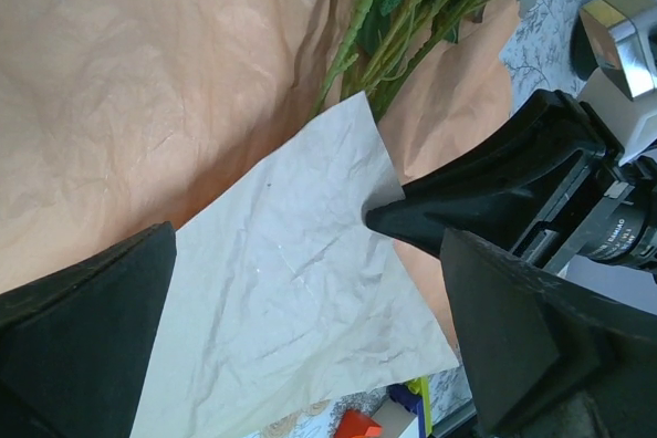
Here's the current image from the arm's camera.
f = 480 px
Question: Estimate the left/right move needed to align the gripper with the paper seen at (298, 324). Answer in a sentence.
Answer: That's 0.9 cm to the left.

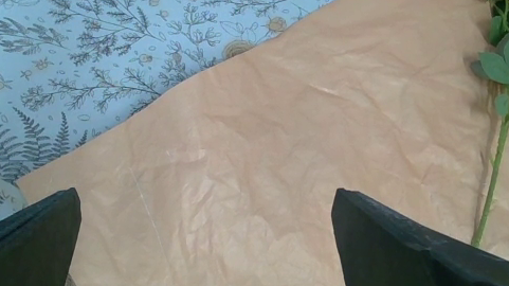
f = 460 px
Question: Estimate the left/right move needed to align the gripper with the paper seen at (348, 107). Answer in a sentence.
Answer: That's 13.6 cm to the right.

